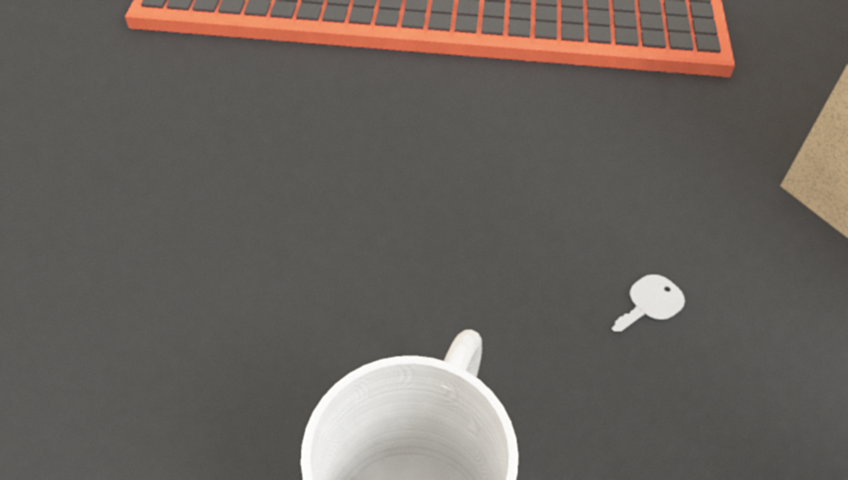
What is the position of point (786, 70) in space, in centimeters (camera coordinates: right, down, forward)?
(25.9, -12.1, 57.0)

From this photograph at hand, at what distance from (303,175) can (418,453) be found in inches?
7.82

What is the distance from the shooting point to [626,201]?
0.49 meters

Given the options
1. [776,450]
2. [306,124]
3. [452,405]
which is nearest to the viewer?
[452,405]

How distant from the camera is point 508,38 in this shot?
1.851 feet

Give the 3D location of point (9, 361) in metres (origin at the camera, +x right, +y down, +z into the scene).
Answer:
(-0.216, 0.063, 0.415)

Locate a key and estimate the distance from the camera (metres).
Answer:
(652, 301), 0.442 metres

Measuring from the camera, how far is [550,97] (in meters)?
0.55

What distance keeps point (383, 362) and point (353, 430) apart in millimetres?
45

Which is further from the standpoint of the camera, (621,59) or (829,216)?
(621,59)

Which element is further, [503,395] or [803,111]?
[803,111]

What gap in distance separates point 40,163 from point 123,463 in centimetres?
21.9

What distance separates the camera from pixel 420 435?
1.198 feet

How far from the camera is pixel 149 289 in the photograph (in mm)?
444

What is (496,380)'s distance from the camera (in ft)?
1.35

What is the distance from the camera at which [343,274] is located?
45.3cm

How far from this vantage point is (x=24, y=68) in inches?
21.91

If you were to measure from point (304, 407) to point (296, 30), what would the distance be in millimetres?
289
